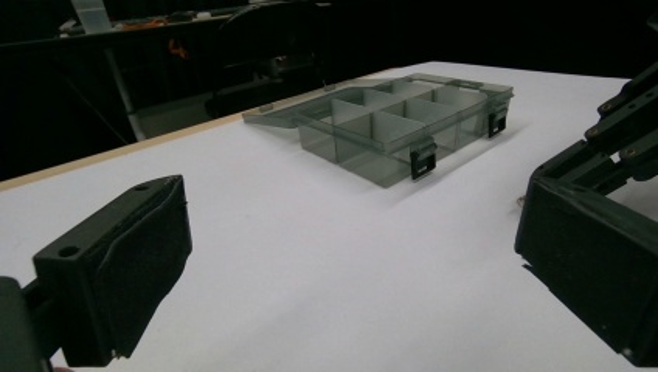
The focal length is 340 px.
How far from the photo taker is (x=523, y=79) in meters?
0.545

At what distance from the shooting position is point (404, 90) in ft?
1.320

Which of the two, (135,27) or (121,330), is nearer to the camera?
(121,330)

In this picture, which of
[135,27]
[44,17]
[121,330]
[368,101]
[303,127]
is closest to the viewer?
[121,330]

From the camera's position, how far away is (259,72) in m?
1.532

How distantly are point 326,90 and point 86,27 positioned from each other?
939mm

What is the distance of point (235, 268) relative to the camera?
21.0 centimetres

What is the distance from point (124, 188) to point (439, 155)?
0.979 ft

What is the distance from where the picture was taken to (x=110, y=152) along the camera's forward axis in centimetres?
41.0

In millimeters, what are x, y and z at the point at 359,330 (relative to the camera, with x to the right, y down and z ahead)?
(16, 72, 164)

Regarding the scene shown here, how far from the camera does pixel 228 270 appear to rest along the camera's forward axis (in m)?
0.209

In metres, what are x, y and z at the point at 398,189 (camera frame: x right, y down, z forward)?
(0.058, 0.004, 0.276)

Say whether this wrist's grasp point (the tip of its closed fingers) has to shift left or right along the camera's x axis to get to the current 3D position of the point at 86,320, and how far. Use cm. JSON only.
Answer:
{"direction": "left", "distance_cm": 5.1}

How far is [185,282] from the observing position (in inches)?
8.00

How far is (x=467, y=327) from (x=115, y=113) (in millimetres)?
1758

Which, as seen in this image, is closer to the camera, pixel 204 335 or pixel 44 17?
pixel 204 335

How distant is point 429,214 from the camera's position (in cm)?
24.3

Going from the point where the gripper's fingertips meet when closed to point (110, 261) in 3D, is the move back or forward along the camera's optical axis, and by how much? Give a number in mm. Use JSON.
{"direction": "back", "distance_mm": 53}

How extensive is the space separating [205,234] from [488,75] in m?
0.561

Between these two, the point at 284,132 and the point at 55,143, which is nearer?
the point at 284,132

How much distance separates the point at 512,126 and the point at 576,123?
68mm

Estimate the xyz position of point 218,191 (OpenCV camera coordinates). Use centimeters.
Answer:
(-9.7, 0.5, 29.8)

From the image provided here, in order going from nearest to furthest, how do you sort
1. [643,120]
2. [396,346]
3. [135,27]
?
1. [396,346]
2. [643,120]
3. [135,27]

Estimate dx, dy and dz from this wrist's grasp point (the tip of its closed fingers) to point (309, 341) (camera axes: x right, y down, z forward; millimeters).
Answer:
(-19, 69, 49)

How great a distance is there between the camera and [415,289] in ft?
0.605

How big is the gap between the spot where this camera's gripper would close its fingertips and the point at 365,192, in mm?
164

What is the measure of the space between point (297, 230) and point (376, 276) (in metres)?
0.071
